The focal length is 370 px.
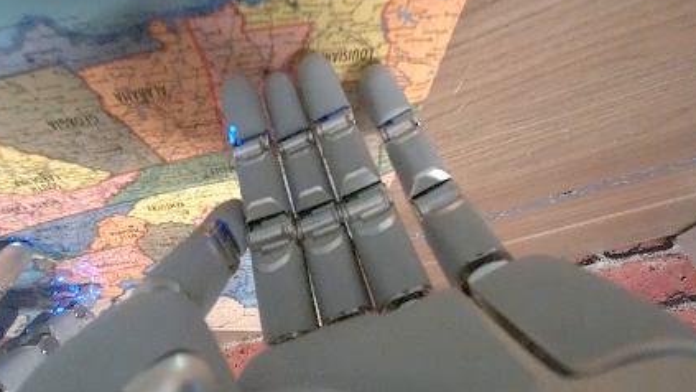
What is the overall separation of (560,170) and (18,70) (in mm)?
315

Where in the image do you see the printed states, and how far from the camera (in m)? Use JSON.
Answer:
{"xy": [64, 76], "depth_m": 0.120}

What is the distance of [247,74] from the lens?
0.471ft

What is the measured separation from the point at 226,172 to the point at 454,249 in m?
0.136

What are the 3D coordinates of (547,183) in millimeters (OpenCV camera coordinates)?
(145, -7, 304)

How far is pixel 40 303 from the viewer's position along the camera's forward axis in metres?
0.268

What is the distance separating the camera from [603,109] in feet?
0.766

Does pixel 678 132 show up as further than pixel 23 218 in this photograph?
Yes

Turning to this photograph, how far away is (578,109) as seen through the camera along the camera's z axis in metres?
0.227

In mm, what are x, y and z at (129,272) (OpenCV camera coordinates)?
(-173, 55, 262)

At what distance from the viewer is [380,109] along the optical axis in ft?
0.416

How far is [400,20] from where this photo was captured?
144mm

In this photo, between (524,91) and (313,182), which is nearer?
(313,182)

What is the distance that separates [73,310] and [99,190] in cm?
12.9

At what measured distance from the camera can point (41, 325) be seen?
0.719 feet

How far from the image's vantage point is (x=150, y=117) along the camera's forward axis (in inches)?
5.76

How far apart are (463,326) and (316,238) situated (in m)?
0.051

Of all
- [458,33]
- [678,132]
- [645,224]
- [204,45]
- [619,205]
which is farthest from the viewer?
[645,224]
